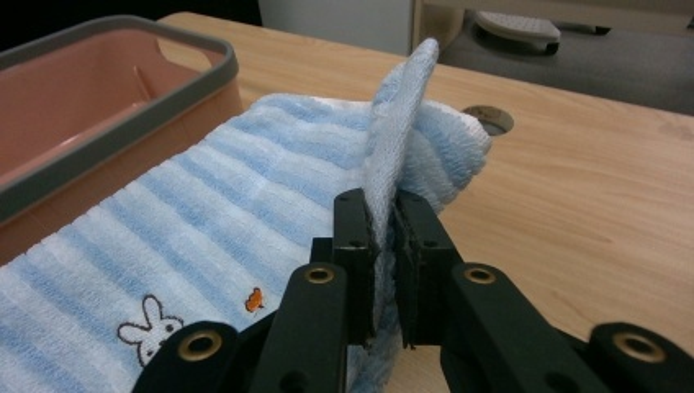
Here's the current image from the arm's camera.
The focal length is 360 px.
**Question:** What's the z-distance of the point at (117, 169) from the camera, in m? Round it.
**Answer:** The point at (117, 169) sits about 0.22m away.

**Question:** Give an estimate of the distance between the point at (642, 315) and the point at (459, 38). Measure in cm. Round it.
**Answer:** Approximately 182cm.

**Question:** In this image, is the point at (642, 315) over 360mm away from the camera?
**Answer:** No.

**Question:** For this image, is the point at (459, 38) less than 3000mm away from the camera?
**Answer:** Yes.

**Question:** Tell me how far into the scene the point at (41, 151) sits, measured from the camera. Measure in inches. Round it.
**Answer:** Its depth is about 13in.

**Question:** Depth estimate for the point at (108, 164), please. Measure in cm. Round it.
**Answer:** The camera is 21cm from the point at (108, 164).

